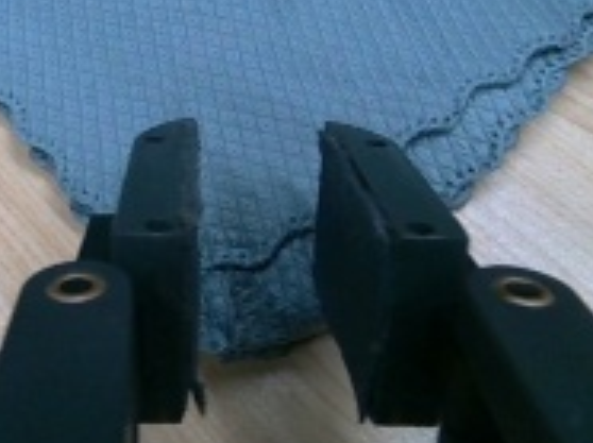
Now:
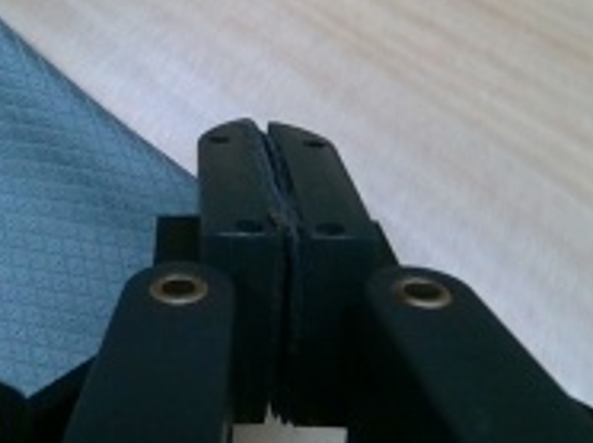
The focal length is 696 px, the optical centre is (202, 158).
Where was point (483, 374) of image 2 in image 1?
on the gripper
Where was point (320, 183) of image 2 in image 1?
on the gripper
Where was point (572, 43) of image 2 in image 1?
out of view
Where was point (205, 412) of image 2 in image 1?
on the gripper
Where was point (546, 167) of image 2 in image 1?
out of view
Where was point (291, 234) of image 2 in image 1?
on the gripper
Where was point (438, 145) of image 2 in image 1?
out of view
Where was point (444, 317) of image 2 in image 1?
on the gripper
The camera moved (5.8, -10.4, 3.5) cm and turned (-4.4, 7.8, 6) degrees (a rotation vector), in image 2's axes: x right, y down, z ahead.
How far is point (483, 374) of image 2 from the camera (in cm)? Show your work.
Same point in image 1: it moves with the camera, so can't triangulate
Estimated depth ≈ 5.5 cm
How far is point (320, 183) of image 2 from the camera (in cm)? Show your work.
Same point in image 1: it moves with the camera, so can't triangulate
Estimated depth ≈ 8.1 cm
